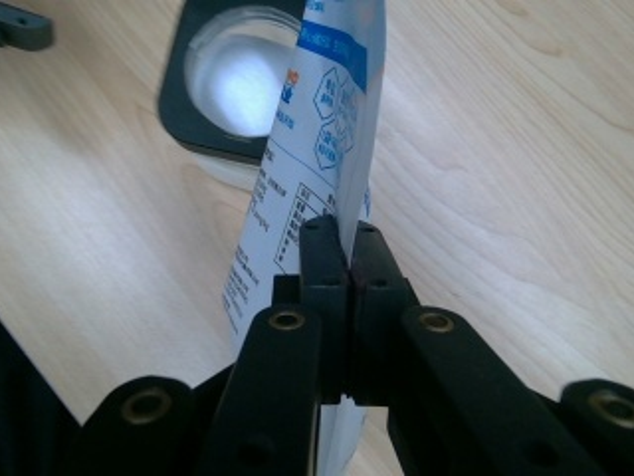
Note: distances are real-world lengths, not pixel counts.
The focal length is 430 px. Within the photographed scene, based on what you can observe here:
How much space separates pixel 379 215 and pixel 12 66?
0.785ft

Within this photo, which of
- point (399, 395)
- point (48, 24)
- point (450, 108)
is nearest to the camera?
point (399, 395)

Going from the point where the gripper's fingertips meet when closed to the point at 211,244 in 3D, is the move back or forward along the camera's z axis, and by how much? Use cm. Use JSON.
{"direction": "forward", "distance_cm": 13.7}

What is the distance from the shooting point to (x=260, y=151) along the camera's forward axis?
0.173m

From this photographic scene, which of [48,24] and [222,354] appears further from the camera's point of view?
[222,354]

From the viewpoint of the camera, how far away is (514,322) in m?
0.255

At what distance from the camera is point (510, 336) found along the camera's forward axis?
0.255 m

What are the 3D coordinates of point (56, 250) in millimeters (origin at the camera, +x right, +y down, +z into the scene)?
(-152, 7, 244)

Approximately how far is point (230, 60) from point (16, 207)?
0.539ft

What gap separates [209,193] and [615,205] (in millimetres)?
244

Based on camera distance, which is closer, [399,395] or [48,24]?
[399,395]

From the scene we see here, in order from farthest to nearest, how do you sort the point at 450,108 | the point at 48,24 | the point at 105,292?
the point at 450,108, the point at 105,292, the point at 48,24

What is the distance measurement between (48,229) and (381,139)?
0.668 ft

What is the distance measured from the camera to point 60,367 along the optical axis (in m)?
0.239

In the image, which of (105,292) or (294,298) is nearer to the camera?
(294,298)

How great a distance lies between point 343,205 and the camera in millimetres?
110

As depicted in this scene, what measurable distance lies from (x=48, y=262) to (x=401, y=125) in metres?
0.223

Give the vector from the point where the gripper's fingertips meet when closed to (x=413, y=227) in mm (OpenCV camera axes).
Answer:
(52, -13, 144)

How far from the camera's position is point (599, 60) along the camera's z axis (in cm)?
27.2

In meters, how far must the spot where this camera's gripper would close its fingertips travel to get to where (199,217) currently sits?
0.157

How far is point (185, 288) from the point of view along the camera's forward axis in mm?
247

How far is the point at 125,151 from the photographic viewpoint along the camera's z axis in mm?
252

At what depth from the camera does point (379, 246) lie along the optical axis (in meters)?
0.097

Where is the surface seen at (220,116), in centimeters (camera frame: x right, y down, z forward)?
(-3.9, -5.0, 17.5)

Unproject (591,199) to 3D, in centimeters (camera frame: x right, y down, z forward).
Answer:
(16.5, -2.3, 26.4)

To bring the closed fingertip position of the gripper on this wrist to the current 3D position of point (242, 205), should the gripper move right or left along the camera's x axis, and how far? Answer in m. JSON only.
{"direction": "left", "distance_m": 0.048}

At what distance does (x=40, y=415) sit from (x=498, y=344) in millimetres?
275
